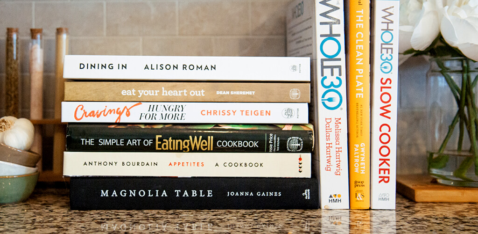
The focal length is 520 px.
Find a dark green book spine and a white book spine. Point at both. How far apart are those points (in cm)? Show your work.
Dark green book spine: pixel (188, 137), depth ~ 54.3 cm
White book spine: pixel (185, 163), depth ~ 54.5 cm
Gap in the image plane ~ 2.8 cm
Depth gap = 54.5 - 54.3 = 0.2 cm
Distance = sqrt(gap in the image plane**2 + depth gap**2) = sqrt(2.8**2 + 0.2**2) = 2.8 cm
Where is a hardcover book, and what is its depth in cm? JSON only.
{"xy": [192, 192], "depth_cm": 54.6}
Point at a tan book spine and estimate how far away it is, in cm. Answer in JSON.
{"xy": [184, 91], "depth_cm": 55.0}
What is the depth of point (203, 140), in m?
0.54
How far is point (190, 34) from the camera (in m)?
0.70
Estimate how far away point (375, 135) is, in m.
0.55
